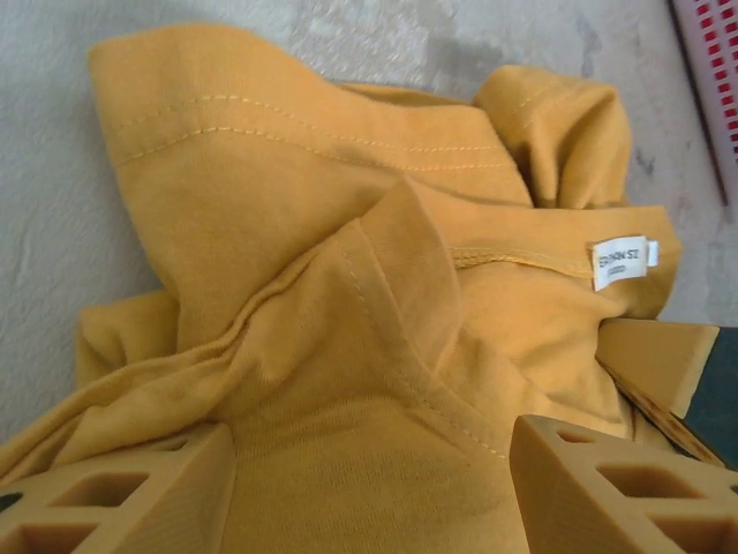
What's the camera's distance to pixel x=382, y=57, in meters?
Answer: Around 0.153 m.
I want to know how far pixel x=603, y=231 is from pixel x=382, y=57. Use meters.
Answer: Around 0.102 m.
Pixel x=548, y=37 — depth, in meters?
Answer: Around 0.230 m.
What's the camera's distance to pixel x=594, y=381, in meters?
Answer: Around 0.169 m.
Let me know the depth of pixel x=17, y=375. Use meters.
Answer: Around 0.084 m.
